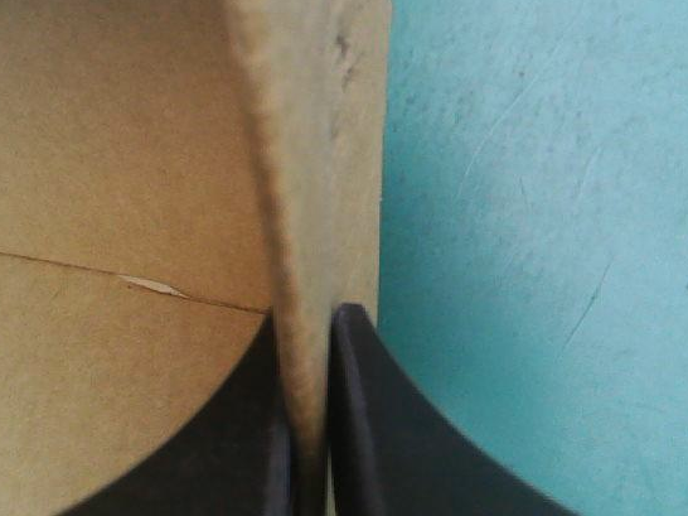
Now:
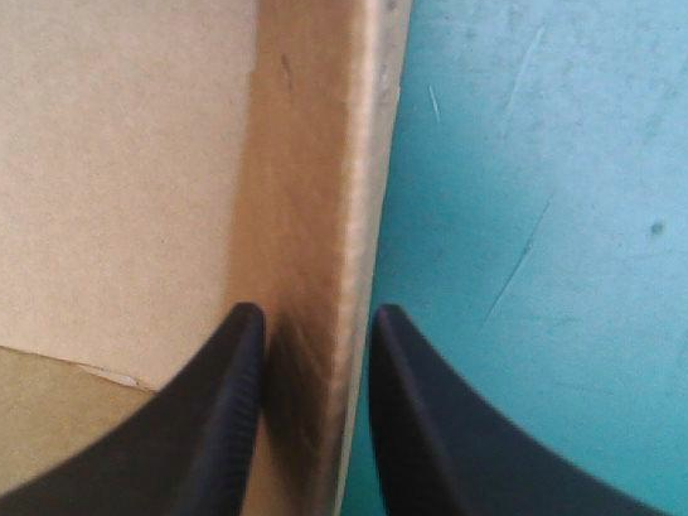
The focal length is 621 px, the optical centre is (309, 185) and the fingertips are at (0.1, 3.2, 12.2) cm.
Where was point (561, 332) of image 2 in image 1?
[622, 361]
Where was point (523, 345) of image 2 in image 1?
[593, 370]
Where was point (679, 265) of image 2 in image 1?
out of view
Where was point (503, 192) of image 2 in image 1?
[576, 255]
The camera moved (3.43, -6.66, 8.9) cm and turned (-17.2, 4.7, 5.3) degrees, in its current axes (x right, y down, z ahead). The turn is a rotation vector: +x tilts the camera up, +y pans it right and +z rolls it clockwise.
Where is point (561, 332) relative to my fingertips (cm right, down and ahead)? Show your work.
In image 1: (622, 361)
Lens distortion: small
Without the rotation = (622, 361) rotated by (17.2, -4.7, -5.3) degrees = (557, 142)
Shift in y = 142 - 332 = -190 px
Pixels from centre = 142 - 185 = -43 px
Depth = (focal length * move down - pixels from centre * move ahead) / shift = (621 * (-6.66) - (-43) * 8.9) / (-190) = (-4135.86 - (-382.7)) / (-190) = -3753.16 / (-190) = 19.8 cm
Right of the camera = (x - centre x) * depth / focal length = (561 - 309) * 19.8 / 621 = 8.0 cm
Down from the camera = (y - centre y) * depth / focal length = (332 - 185) * 19.8 / 621 = 4.7 cm
From the fingertips = (right, down, depth) - fingertips = (8.0, 4.7, 19.8) - (0.1, 3.2, 12.2) = (7.9, 1.5, 7.6) cm
Between the fingers? no
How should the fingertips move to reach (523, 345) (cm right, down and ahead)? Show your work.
In image 1: (593, 370)
Lens distortion: small
Without the rotation = (593, 370) rotated by (17.2, -4.7, -5.3) degrees = (531, 153)
Shift in y = 153 - 345 = -192 px
Pixels from centre = 153 - 185 = -32 px
Depth = (focal length * move down - pixels from centre * move ahead) / shift = (621 * (-6.66) - (-32) * 8.9) / (-192) = (-4135.86 - (-284.8)) / (-192) = -3851.06 / (-192) = 20.1 cm
Right of the camera = (x - centre x) * depth / focal length = (523 - 309) * 20.1 / 621 = 6.9 cm
Down from the camera = (y - centre y) * depth / focal length = (345 - 185) * 20.1 / 621 = 5.2 cm
From the fingertips = (right, down, depth) - fingertips = (6.9, 5.2, 20.1) - (0.1, 3.2, 12.2) = (6.8, 2.0, 7.9) cm
Between the fingers? no
